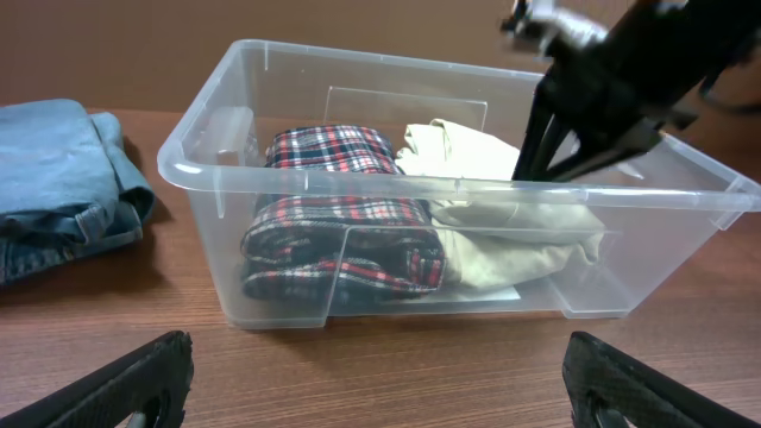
The lateral move that lines the hand up with the folded plaid cloth at (345, 226) is 2.0 centimetres left.
The gap between the jaw tips and the folded blue denim cloth at (60, 178) is about 32.8 centimetres.
Compared with the fingertips, the cream cloth at (511, 214) sits off to the side by 7.9 centimetres right.
